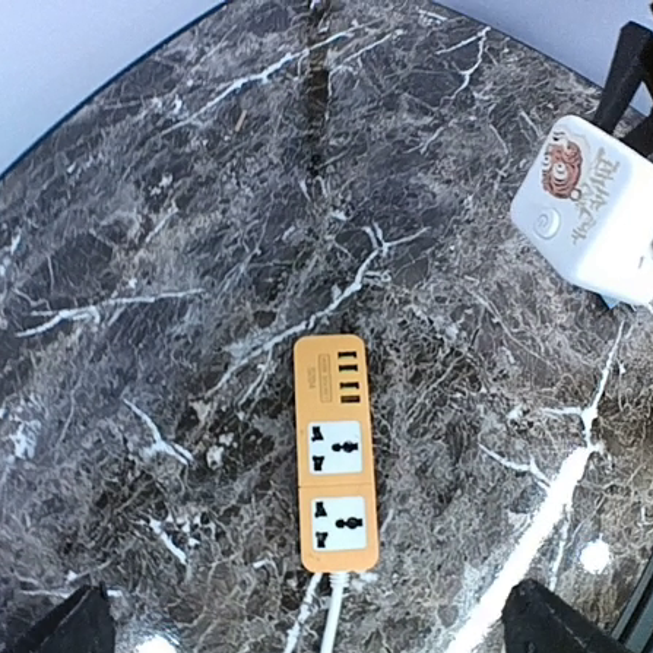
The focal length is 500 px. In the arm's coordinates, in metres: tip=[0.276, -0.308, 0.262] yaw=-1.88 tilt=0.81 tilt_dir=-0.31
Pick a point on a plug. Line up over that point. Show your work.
Plug: pixel (593, 203)
Going straight down, the gripper lands at: (311, 572)
Gap right in the image ≈ 0.105 m
Gap up in the image ≈ 0.125 m
Image right, in the arm's axes = (cos(yaw), sin(yaw)) = (cos(-1.88), sin(-1.88)) = (-0.304, -0.953)
Image up, in the arm's axes = (-sin(yaw), cos(yaw)) = (0.953, -0.304)
Move = gap right × image right + gap up × image up = 0.105 × (-0.304, -0.953) + 0.125 × (0.953, -0.304) = (0.087, -0.138) m
Goal = tip + move = (0.276, -0.308) + (0.087, -0.138) = (0.363, -0.446) m
Length of the move = √(0.087² + (-0.138)²) = 0.163 m
Lined up before moving (within 0.02 m)? 0.163 ≥ 0.02, so no
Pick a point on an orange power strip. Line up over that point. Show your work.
Orange power strip: pixel (339, 536)
Going straight down, the gripper lands at: (311, 572)
Gap right in the image ≈ 0.018 m
Gap up in the image ≈ 0.023 m
Image right, in the arm's axes = (cos(yaw), sin(yaw)) = (cos(-1.88), sin(-1.88)) = (-0.304, -0.953)
Image up, in the arm's axes = (-sin(yaw), cos(yaw)) = (0.953, -0.304)
Move = gap right × image right + gap up × image up = 0.018 × (-0.304, -0.953) + 0.023 × (0.953, -0.304) = (0.016, -0.024) m
Goal = tip + move = (0.276, -0.308) + (0.016, -0.024) = (0.292, -0.332) m
Length of the move = √(0.016² + (-0.024)²) = 0.029 m
Lined up before moving (within 0.02 m)? 0.029 ≥ 0.02, so no
